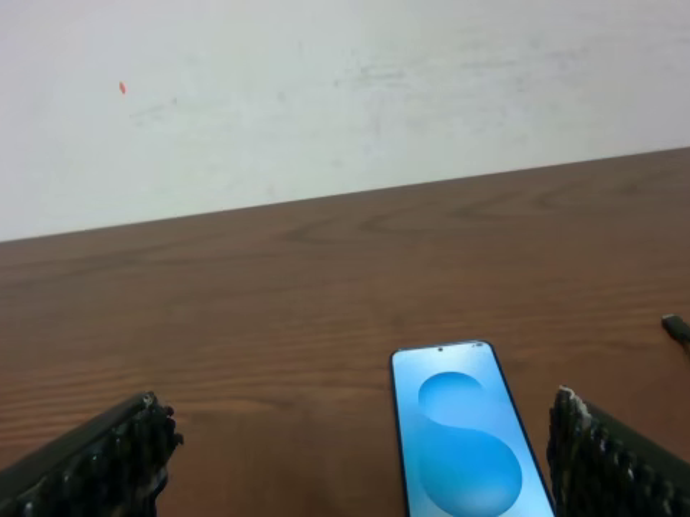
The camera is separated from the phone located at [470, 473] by 25.2 cm.
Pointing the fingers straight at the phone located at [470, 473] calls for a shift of 5.8 cm to the right and 14.3 cm down.
